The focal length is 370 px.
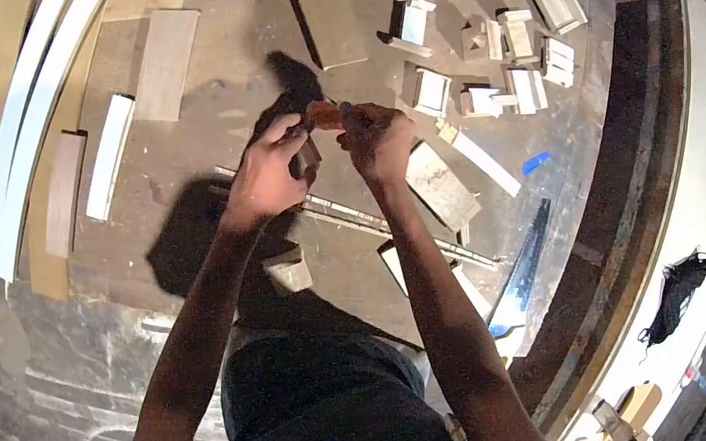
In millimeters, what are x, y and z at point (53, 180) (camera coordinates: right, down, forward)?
(-459, -78, 426)

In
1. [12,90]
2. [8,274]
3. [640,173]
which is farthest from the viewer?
[640,173]

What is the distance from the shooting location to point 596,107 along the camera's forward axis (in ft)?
2.05

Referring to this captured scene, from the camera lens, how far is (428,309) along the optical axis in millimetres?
388

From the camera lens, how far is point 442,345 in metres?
0.38

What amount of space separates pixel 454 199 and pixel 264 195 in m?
0.32

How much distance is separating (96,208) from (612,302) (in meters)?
1.35

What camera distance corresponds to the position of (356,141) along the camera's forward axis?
42.5 centimetres

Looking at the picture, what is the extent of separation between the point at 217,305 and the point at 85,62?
42.7 centimetres

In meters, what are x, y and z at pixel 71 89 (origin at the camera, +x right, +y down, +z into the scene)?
(-0.418, -0.218, 0.411)

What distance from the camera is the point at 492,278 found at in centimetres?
65.1

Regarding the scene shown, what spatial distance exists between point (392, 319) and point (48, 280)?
0.62 meters

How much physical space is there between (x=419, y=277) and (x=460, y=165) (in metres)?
0.27

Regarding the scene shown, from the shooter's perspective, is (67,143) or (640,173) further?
(640,173)

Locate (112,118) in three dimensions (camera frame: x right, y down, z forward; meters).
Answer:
(-0.349, -0.162, 0.443)

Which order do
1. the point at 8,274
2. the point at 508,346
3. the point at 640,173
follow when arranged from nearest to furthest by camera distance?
the point at 8,274, the point at 508,346, the point at 640,173

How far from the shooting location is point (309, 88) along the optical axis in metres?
0.52

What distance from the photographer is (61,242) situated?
1.476ft

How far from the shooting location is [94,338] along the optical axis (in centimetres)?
114.8

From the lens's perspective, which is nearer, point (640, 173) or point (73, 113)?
point (73, 113)

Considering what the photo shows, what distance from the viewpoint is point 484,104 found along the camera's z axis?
546mm

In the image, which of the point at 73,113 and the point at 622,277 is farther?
the point at 622,277

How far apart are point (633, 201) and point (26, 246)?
1.57m
